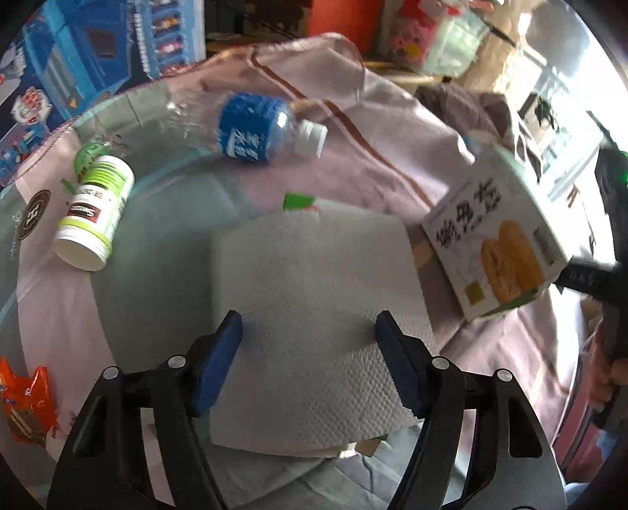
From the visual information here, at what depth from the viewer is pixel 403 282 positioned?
13.5 cm

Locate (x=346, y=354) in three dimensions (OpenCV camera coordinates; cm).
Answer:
(1.9, 4.7, 10.7)

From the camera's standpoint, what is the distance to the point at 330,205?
150mm

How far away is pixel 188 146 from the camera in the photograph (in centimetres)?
21.4

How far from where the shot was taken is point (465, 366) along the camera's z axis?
143 millimetres

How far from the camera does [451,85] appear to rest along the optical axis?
0.389 metres

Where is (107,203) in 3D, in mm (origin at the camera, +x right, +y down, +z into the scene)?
(-153, -39, 135)

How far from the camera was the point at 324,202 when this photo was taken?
15.0cm

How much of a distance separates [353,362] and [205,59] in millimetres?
398

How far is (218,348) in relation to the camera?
0.080 m

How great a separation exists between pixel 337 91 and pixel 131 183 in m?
0.271

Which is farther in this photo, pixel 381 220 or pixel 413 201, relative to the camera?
pixel 413 201

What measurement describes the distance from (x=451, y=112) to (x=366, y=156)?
320 mm

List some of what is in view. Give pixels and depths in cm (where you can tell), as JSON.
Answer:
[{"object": "blue-labelled plastic bottle", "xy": [251, 125], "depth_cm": 16.9}, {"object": "orange wrapper", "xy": [28, 404]}, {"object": "white paper towel", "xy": [314, 297], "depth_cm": 11.9}]

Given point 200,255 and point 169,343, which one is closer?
point 169,343

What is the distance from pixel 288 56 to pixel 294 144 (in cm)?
23.8

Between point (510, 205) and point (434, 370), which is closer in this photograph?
point (434, 370)

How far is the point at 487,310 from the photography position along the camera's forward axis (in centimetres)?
13.8
